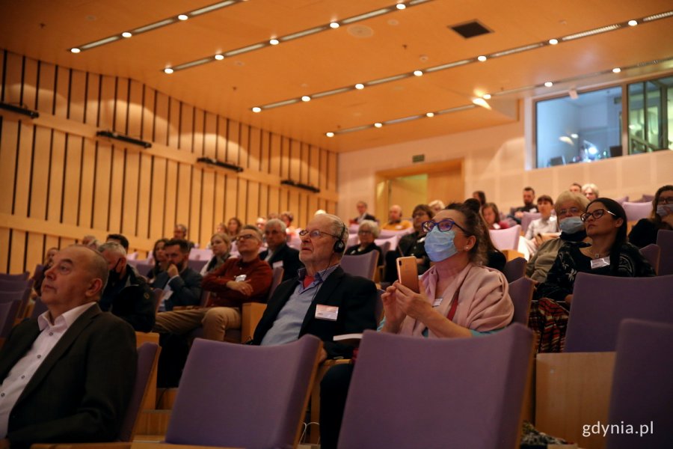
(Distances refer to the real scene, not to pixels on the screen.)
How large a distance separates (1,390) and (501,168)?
11544 mm

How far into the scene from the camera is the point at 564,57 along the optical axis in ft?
34.1

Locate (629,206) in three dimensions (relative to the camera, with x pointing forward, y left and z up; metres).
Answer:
(7.36, -2.84, 0.17)

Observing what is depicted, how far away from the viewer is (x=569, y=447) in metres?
1.93

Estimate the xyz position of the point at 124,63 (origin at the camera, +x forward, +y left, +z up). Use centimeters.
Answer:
(1077, 301, 229)

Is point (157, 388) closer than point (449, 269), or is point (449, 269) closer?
point (449, 269)

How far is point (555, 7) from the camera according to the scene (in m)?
8.79

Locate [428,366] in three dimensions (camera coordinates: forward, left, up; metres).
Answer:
(1.86, -0.23, -0.35)

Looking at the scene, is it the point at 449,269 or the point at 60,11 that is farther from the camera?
the point at 60,11

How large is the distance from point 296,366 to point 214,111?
11.5m

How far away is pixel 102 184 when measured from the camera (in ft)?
37.3

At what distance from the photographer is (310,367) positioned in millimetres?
2041

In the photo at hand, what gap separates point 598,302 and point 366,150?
40.9 ft

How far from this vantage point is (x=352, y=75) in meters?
11.1

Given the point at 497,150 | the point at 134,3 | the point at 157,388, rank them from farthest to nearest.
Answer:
the point at 497,150
the point at 134,3
the point at 157,388

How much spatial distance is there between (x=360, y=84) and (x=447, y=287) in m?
8.94

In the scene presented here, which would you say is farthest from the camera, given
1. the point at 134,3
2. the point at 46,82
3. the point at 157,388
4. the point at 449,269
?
the point at 46,82

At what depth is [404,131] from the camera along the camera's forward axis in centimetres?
1381

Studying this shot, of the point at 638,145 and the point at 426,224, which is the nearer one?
the point at 426,224

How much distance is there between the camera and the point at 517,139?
42.7 ft

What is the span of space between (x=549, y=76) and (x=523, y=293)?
30.0ft

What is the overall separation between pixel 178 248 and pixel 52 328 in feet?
11.1

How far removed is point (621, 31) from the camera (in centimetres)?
952
